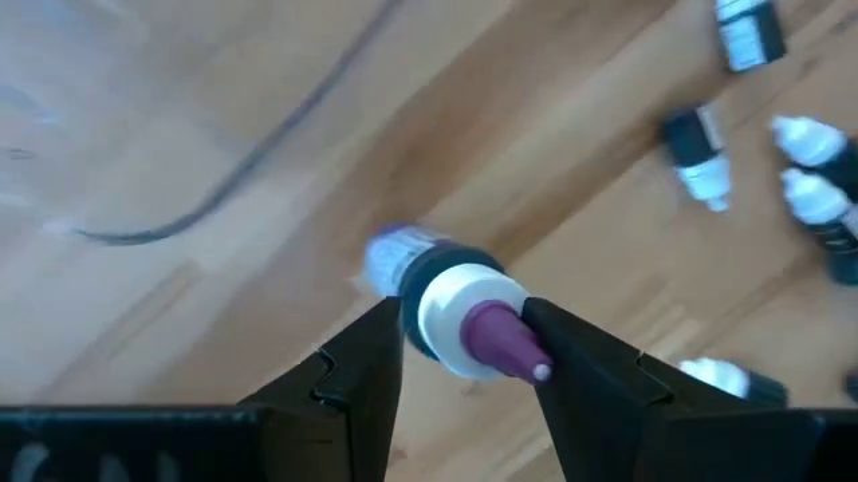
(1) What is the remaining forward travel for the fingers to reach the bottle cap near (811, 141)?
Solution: 92 mm
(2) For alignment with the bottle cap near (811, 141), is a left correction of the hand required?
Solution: No
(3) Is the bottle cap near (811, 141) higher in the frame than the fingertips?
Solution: Yes
